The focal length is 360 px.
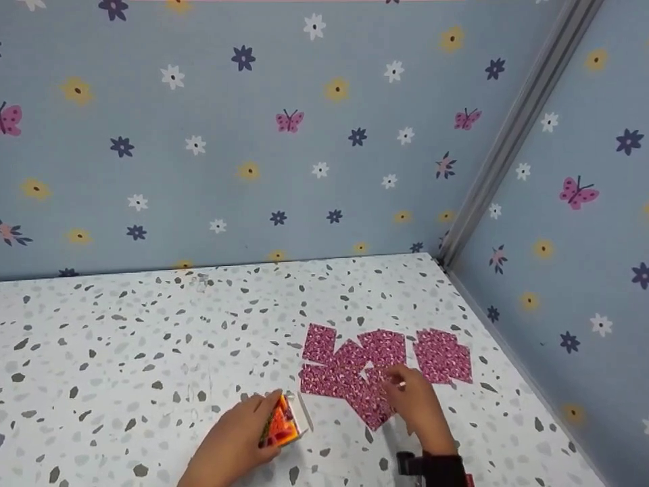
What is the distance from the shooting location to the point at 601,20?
63.5cm

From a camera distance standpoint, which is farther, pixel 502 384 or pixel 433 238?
pixel 433 238

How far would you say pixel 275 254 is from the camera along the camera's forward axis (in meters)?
0.839

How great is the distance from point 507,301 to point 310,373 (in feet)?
1.626

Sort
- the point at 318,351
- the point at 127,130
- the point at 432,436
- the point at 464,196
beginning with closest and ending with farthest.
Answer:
the point at 432,436
the point at 127,130
the point at 318,351
the point at 464,196

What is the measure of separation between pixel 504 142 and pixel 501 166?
0.053 meters

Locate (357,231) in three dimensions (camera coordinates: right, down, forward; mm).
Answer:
(78, -30, 872)

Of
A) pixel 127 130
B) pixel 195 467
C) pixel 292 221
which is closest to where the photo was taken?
pixel 195 467

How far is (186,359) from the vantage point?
0.617 meters

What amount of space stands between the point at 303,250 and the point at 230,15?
49.6cm

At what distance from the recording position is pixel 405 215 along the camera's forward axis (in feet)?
2.900

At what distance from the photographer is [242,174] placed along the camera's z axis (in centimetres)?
69.3

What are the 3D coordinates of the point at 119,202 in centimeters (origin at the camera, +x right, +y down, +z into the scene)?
(-39.4, -7.9, 65.1)

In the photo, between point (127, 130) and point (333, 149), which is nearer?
point (127, 130)

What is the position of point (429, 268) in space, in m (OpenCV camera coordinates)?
(0.267, 0.064, 0.943)

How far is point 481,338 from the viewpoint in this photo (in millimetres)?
786

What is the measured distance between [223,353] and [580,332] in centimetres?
65.9

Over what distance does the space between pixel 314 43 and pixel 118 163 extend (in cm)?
39.8

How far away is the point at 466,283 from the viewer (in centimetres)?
97.5

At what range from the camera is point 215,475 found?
37.1 cm

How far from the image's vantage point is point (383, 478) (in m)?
0.537

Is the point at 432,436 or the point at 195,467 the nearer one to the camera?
the point at 195,467

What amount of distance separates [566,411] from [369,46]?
2.538ft
